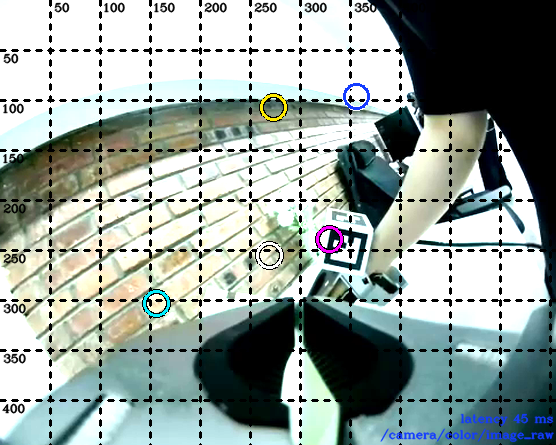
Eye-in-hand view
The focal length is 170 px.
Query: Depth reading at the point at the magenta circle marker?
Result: 0.216 meters
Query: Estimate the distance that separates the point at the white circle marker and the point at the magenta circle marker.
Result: 0.351 meters
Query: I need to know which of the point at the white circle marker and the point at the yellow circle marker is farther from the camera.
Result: the point at the yellow circle marker
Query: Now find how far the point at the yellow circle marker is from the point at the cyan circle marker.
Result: 0.851 meters
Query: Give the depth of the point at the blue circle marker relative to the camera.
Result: 1.117 meters
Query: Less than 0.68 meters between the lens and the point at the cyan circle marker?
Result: yes
